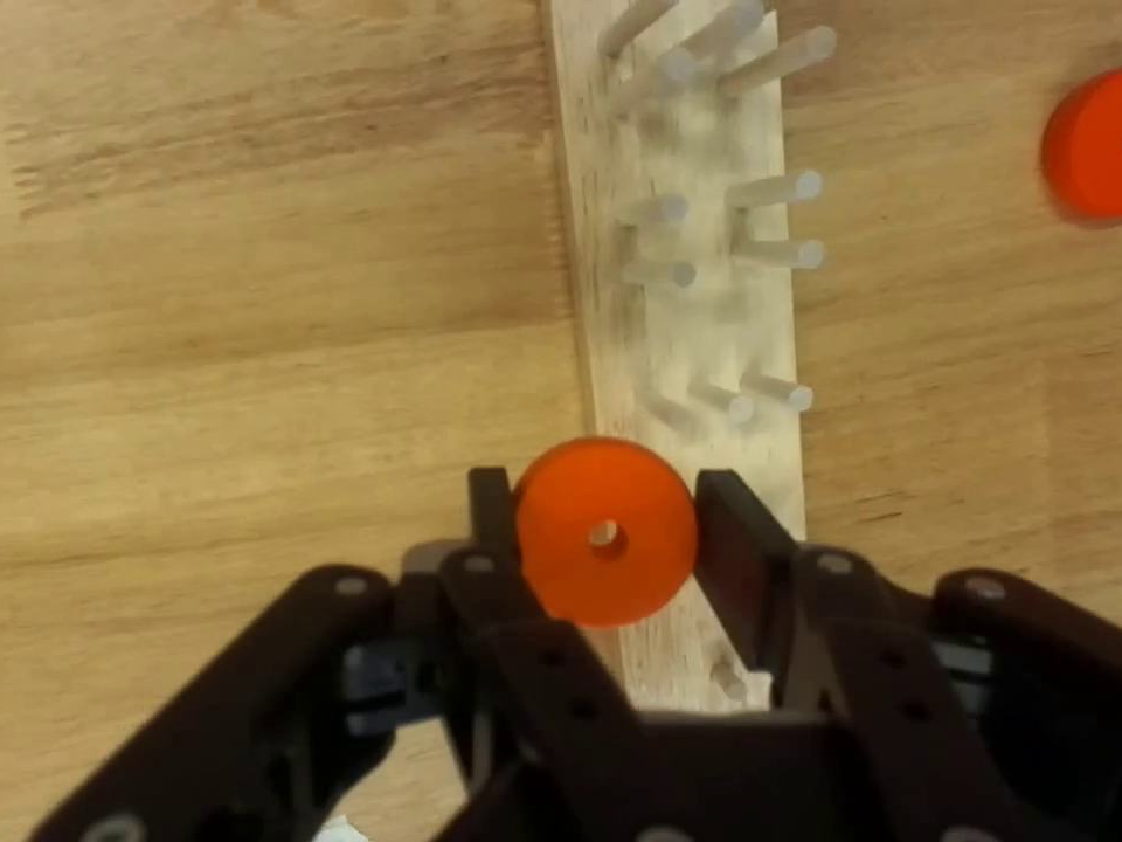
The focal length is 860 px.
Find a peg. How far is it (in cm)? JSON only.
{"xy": [794, 188], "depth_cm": 19.4}
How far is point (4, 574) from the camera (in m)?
0.23
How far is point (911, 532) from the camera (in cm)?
24.7
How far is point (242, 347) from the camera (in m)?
0.22
